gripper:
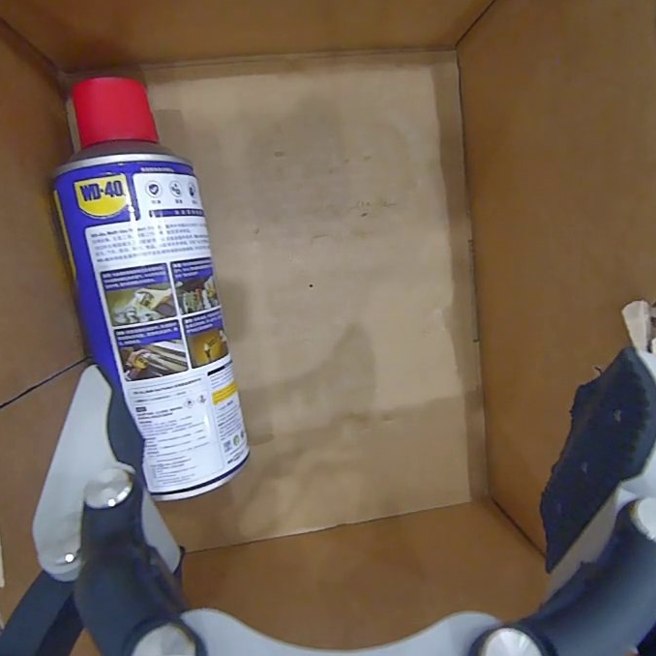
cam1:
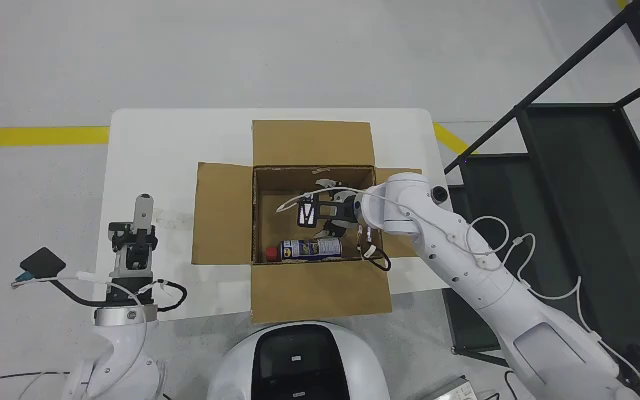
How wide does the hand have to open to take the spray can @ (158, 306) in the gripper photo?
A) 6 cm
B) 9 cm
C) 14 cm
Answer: A) 6 cm
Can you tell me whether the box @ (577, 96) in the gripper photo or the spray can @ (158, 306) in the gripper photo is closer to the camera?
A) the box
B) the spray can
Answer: A) the box
